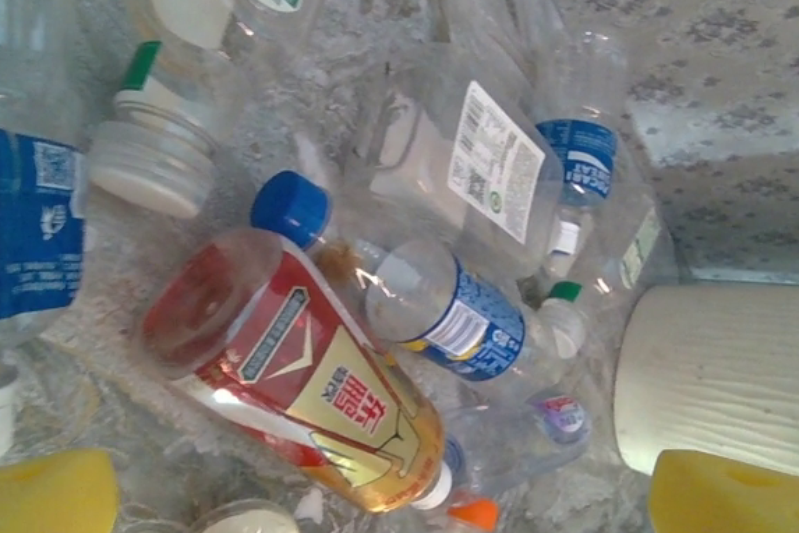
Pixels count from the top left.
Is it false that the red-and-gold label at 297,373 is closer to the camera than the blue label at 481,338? no
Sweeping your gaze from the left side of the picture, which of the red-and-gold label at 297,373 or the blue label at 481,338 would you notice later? the blue label
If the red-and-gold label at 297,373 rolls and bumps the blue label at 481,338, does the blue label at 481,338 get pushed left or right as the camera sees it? right
